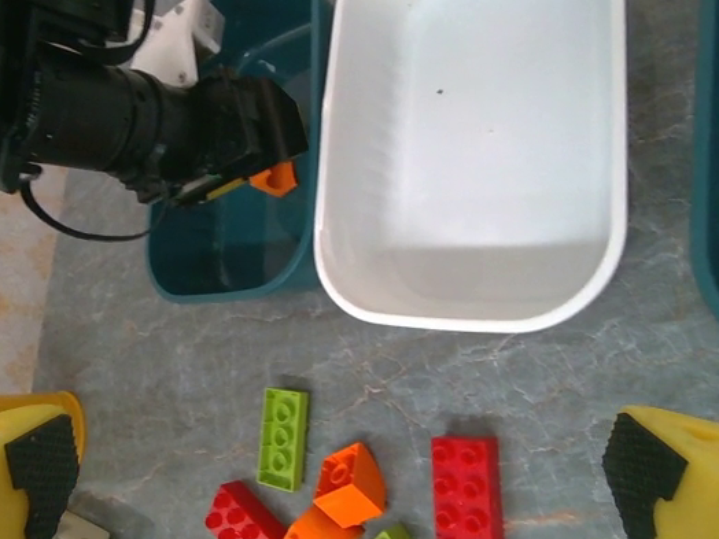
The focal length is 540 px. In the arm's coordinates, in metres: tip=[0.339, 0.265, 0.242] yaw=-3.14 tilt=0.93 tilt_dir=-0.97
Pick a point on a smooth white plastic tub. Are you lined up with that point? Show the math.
Smooth white plastic tub: at (469, 296)
Spot straight below the gripper: (608, 396)
Error right in the image ≈ -0.068 m
Error up in the image ≈ 0.055 m
Image right, in the arm's axes = (cos(yaw), sin(yaw)) = (cos(-3.14), sin(-3.14)) = (-1.000, -0.002)
Image up, in the arm's axes = (-sin(yaw), cos(yaw)) = (0.002, -1.000)
Move = error right × image right + error up × image up = -0.068 × (-1.000, -0.002) + 0.055 × (0.002, -1.000) = (0.068, -0.055) m
Goal = tip + move = (0.339, 0.265) + (0.068, -0.055) = (0.407, 0.210) m
Length of the move = √(0.068² + (-0.055)²) = 0.087 m
Lined up (within 0.02 m)? 0.087 ≥ 0.02, so no
